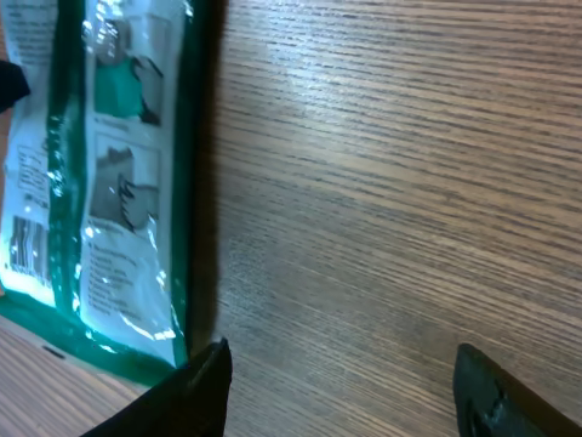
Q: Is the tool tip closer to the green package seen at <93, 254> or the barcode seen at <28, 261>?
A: The green package is nearest.
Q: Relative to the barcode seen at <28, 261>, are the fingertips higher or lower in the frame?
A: In the frame, the fingertips appear lower than the barcode seen at <28, 261>.
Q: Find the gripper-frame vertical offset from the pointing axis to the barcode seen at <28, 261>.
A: Move the gripper 0.032 m down.
